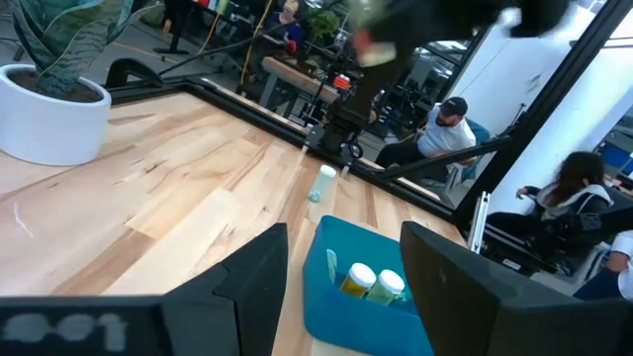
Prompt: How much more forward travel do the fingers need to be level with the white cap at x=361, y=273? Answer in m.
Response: 0.173

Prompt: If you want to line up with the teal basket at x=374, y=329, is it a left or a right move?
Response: right

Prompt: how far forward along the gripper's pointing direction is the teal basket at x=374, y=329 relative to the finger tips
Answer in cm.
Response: 14.3

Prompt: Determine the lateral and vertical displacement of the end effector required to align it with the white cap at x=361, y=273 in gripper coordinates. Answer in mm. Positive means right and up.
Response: [+32, -140]

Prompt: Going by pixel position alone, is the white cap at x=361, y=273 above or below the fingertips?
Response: below

